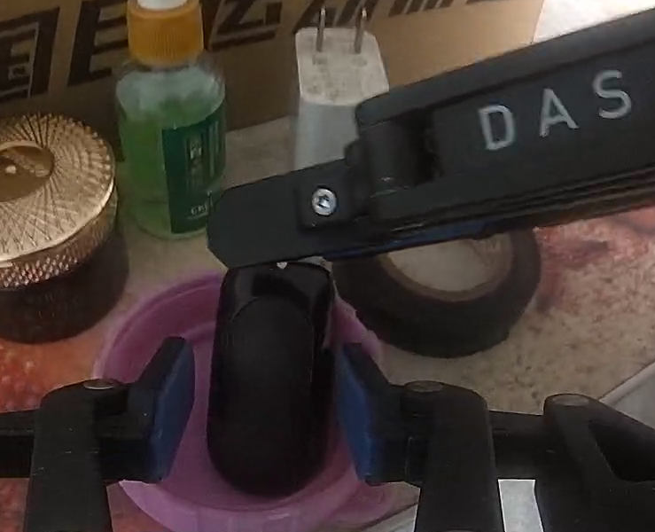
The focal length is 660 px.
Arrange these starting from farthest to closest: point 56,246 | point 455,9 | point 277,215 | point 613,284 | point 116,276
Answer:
point 455,9
point 613,284
point 116,276
point 56,246
point 277,215

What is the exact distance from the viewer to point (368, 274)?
18.9 centimetres

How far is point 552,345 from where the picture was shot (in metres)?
0.197

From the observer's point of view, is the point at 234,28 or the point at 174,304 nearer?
the point at 174,304

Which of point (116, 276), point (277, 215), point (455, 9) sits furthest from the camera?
point (455, 9)

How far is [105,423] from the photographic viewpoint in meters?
0.096

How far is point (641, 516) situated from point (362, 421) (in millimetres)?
49

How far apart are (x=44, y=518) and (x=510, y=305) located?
0.151 metres

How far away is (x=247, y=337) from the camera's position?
0.130 m

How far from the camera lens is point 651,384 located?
0.191 metres

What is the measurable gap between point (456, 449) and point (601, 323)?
0.139 m

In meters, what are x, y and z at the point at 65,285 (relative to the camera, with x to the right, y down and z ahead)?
(-0.068, 0.006, 0.165)

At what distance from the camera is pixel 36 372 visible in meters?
0.173

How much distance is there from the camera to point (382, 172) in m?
0.095

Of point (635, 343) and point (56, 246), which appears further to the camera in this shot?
point (635, 343)

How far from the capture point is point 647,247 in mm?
227

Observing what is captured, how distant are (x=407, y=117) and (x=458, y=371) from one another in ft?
0.368

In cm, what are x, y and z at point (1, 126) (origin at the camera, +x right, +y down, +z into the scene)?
(-9.3, -3.9, 17.1)

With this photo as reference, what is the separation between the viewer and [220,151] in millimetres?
191

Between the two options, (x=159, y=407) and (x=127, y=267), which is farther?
(x=127, y=267)

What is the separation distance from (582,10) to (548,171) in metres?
0.317

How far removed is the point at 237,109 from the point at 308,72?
4.7cm

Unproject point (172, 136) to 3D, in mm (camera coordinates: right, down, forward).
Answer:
(-42, -35, 175)
